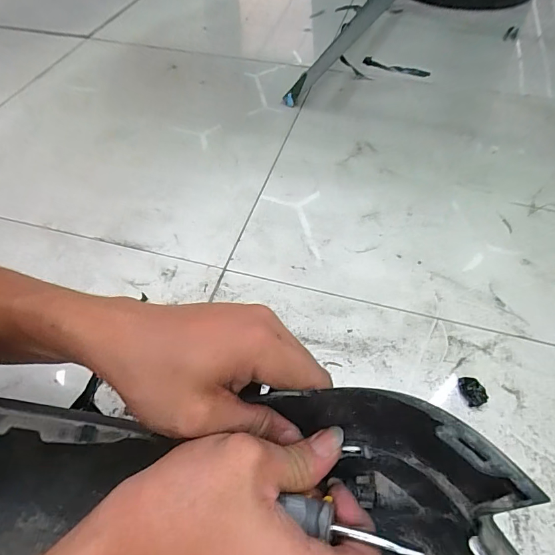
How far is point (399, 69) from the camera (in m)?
0.85
